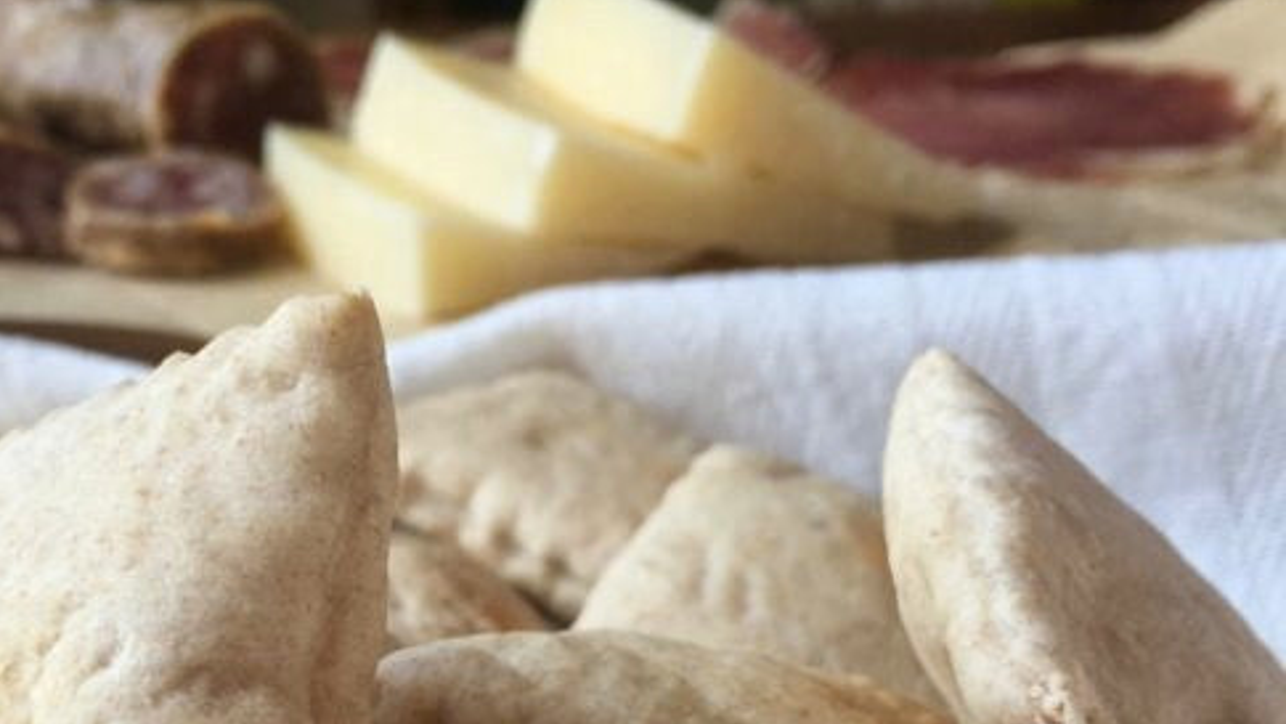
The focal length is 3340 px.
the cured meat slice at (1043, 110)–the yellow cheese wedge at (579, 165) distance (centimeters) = 15.5
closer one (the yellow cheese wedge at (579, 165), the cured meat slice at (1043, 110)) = yellow cheese wedge
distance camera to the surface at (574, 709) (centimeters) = 33.5
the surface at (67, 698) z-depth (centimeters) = 31.7
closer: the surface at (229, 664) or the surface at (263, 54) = surface at (229, 664)
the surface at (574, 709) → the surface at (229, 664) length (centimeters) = 4.0
